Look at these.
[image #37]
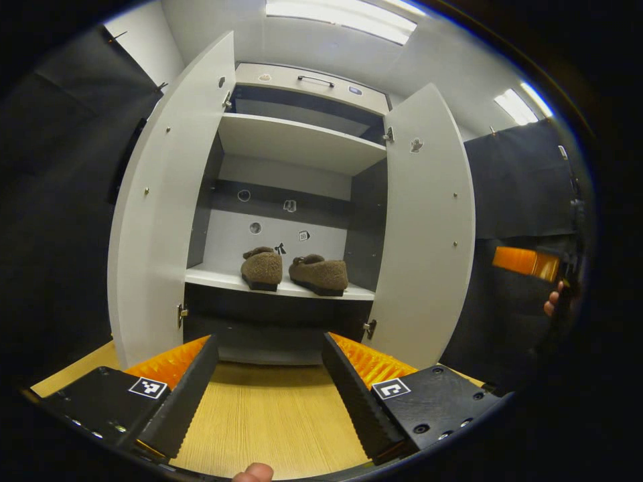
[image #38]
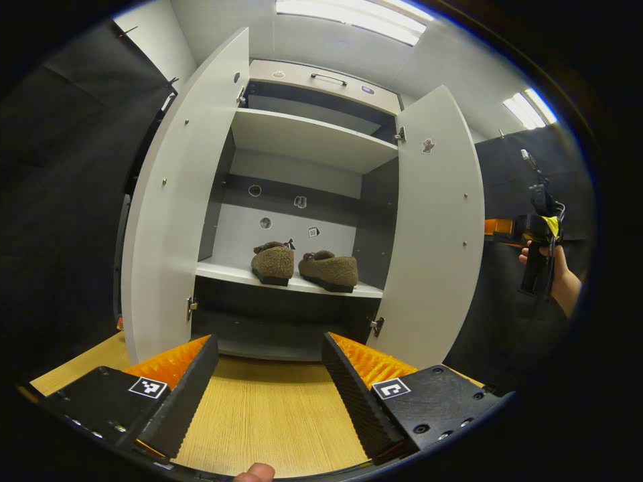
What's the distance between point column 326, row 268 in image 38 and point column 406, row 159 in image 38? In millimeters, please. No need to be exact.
413 mm

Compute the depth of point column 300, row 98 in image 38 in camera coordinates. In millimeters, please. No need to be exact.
566 mm

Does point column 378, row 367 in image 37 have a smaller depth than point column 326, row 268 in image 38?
Yes

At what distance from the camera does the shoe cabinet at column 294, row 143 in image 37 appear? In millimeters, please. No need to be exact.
583 mm

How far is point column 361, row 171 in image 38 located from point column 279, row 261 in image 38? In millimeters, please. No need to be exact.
556 mm

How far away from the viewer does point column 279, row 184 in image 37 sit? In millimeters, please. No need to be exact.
731 mm

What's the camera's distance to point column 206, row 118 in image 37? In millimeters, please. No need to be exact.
315 mm

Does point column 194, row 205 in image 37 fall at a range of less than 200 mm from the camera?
No

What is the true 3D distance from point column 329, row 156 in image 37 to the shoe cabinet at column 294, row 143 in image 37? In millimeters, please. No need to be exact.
131 mm

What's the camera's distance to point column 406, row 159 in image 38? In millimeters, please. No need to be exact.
542 mm

